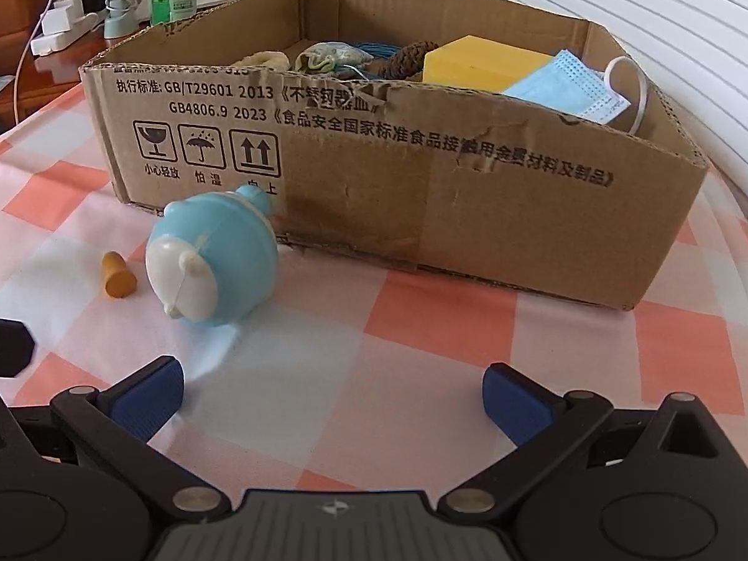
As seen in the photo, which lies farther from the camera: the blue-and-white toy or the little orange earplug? the little orange earplug
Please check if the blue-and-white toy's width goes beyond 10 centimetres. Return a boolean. false
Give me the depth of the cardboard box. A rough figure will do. approximately 15 centimetres
